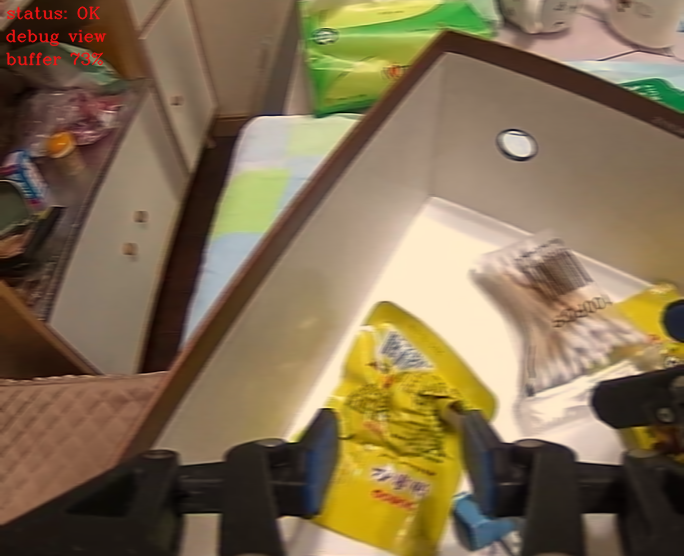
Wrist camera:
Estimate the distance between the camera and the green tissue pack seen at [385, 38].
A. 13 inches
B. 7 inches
A. 13 inches
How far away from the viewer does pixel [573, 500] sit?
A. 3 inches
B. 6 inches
A. 3 inches
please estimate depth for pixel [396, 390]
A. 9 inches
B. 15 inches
A. 9 inches
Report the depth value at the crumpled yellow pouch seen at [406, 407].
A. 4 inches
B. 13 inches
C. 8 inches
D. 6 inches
C. 8 inches
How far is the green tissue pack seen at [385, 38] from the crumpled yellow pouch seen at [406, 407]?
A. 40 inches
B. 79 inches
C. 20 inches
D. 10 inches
D. 10 inches
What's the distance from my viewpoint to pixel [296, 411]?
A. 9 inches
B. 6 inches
A. 9 inches
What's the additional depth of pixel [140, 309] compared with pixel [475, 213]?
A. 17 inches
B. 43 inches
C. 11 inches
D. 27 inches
D. 27 inches
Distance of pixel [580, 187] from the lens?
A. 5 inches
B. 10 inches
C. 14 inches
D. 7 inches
B. 10 inches
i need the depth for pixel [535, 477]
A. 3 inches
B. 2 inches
A. 3 inches
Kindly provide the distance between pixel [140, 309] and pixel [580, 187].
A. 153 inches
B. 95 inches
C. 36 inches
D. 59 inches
C. 36 inches
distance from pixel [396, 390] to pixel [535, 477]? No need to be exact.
5 inches
